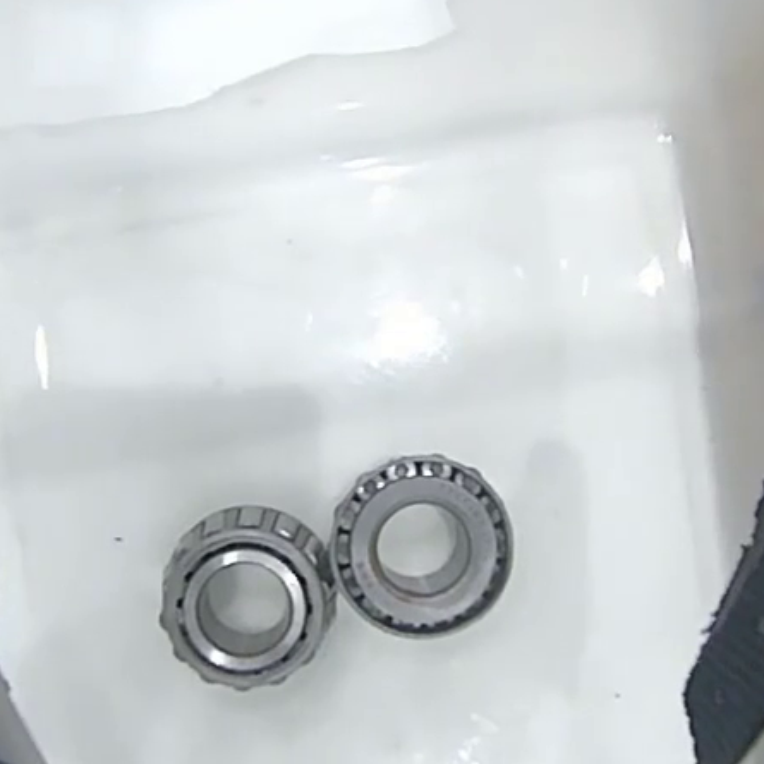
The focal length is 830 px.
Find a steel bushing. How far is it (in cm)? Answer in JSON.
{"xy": [246, 606], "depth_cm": 17.4}
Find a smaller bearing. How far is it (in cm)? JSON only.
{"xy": [452, 593], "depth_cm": 17.1}
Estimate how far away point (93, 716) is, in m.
0.183
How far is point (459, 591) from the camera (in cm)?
17.1
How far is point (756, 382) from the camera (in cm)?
17.6
